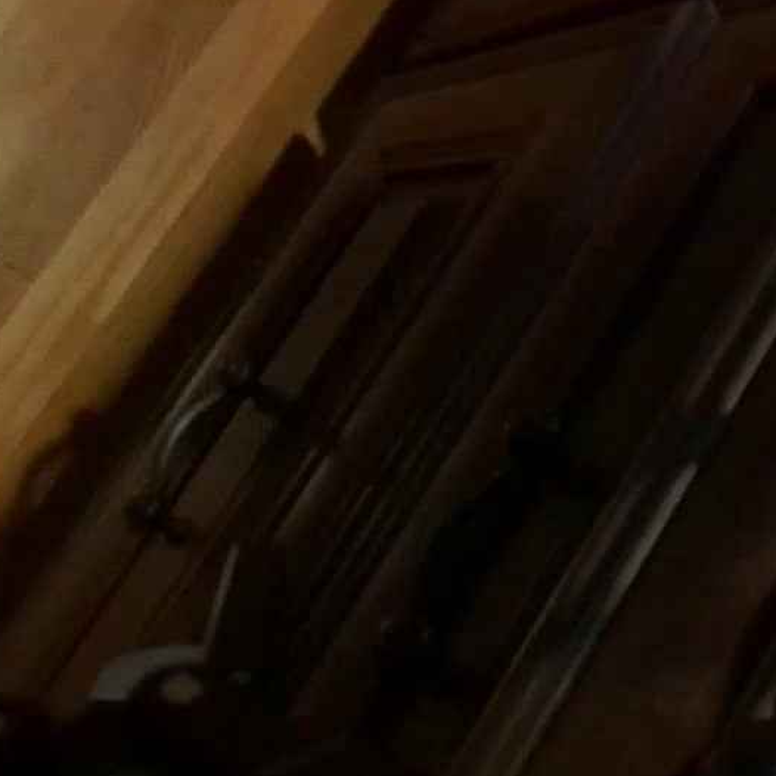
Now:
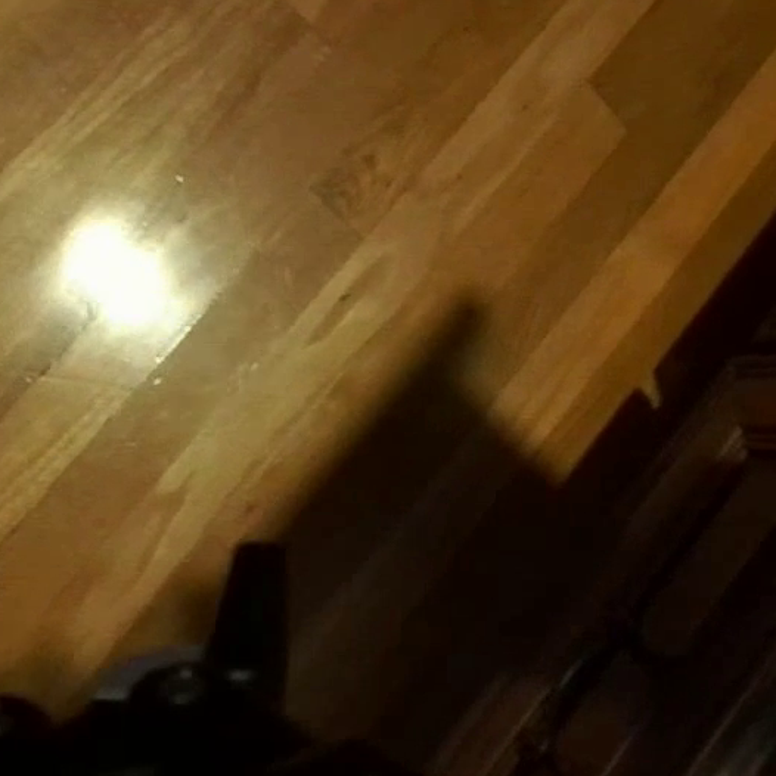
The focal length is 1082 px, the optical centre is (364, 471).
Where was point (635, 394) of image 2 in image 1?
[296, 140]
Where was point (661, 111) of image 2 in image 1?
out of view
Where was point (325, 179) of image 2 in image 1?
out of view
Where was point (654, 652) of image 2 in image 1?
[277, 395]
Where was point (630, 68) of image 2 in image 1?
out of view
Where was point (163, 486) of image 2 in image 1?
out of view
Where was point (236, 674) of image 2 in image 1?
on the gripper
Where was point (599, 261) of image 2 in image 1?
out of view
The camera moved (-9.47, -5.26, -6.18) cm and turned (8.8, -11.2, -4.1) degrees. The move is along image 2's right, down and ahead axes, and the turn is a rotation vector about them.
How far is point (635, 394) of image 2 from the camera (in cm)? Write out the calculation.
In image 1: (296, 140)
Lens distortion: small
Corrected for the turn = (296, 140) rotated by (-8.8, 11.2, 4.1) degrees = (525, 317)
Disparity in x = 525 - 635 = -110 px
Pixels from centre = 525 - 364 = 161 px
Depth = (focal length × move right - pixels from centre × move ahead) / disparity = (1082 × (-9.47) - 161 × (-6.18)) / (-110) = (-10246.54 - (-994.98)) / (-110) = -9251.56 / (-110) = 84.1 cm
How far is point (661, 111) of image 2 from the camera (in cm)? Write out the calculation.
In image 1: out of view, so can't triangulate
Depth ≈ 84.4 cm
